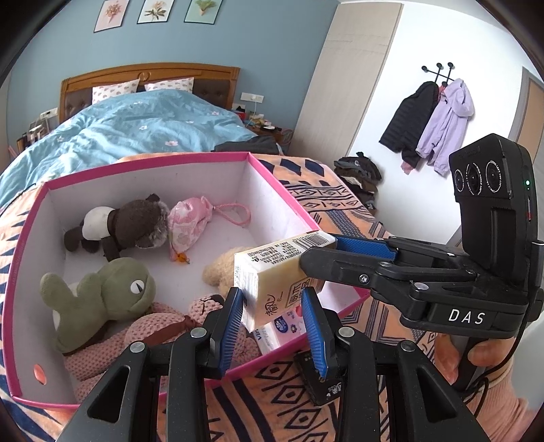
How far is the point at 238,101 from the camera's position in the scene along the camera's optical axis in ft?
5.806

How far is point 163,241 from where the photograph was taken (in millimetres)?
219

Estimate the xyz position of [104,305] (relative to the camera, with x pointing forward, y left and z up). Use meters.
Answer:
(0.133, 0.147, -0.057)

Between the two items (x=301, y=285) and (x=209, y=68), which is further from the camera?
(x=209, y=68)

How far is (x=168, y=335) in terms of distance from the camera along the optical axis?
134 mm

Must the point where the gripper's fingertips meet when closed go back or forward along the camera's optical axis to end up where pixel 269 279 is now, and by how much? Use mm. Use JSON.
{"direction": "back", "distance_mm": 19}

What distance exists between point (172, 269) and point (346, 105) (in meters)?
2.033

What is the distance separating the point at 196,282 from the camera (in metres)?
0.231

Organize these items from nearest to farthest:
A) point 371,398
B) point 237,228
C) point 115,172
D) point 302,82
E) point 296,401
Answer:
point 371,398
point 296,401
point 115,172
point 237,228
point 302,82

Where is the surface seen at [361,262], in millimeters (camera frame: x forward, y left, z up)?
(102, -45, -11)

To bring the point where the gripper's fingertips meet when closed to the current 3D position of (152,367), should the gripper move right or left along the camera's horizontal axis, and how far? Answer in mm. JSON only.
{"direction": "left", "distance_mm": 47}

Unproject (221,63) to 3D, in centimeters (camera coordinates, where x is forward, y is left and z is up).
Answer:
(139.0, 48.6, 164.7)

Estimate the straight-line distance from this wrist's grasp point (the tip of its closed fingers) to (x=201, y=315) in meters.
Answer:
0.063

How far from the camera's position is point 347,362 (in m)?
0.063

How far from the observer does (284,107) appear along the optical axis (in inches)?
78.97

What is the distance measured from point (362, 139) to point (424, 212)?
0.817 metres

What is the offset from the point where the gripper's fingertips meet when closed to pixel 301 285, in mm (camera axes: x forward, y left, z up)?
(1, -18, 6)

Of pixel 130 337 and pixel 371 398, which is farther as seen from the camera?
pixel 130 337

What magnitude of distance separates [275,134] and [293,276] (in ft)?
6.459

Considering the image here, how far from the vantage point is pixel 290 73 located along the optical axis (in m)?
1.714

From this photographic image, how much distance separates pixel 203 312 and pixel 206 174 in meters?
0.187

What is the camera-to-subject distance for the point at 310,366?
0.183m

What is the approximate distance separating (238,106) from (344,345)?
226.4 centimetres

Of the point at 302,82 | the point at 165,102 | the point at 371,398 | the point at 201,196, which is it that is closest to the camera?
the point at 371,398

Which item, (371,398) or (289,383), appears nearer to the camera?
(371,398)

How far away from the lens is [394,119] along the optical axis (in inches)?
47.58

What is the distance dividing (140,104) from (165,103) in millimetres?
185
